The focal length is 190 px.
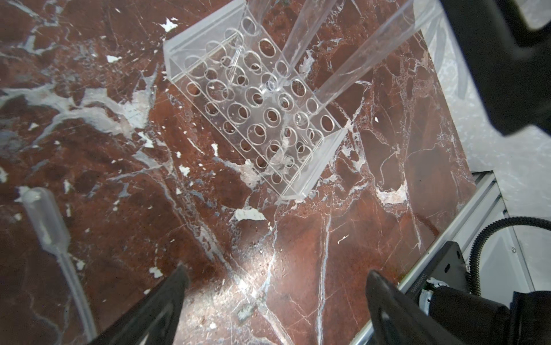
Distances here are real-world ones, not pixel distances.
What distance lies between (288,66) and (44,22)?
0.592 ft

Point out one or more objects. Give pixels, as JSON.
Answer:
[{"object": "clear plastic dropper", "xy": [47, 221]}, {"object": "clear tube rack", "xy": [253, 119]}]

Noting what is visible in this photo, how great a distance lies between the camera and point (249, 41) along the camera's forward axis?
7.28 inches

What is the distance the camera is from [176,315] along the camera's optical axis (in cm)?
8.9

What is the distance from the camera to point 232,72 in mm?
172

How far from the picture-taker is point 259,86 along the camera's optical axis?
0.182 m

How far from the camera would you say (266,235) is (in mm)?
168

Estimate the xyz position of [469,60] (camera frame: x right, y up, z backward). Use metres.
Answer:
(0.065, 0.035, -0.064)

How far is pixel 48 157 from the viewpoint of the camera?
0.116 m

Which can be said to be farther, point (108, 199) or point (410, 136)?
point (410, 136)

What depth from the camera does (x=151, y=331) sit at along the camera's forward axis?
7.3 centimetres

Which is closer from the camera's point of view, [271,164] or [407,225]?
[271,164]

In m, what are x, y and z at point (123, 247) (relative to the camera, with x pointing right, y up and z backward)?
(-0.098, -0.046, -0.126)

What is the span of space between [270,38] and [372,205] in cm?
20.5

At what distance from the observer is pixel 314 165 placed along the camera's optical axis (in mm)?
199

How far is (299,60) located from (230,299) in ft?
0.729

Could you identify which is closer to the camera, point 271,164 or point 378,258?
point 271,164

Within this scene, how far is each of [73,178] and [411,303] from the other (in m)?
0.186
